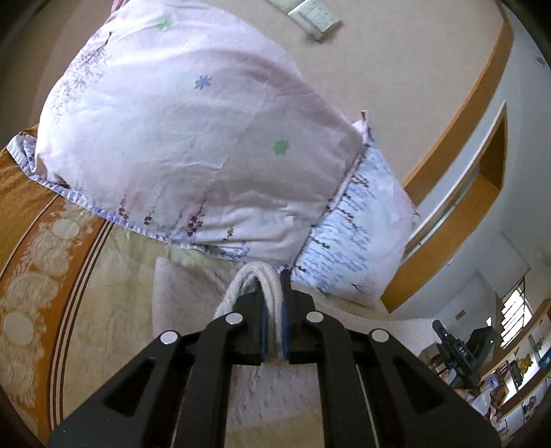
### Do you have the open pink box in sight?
No

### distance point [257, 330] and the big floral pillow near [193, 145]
I get 207 millimetres.

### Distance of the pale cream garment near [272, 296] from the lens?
95 millimetres, roughly.

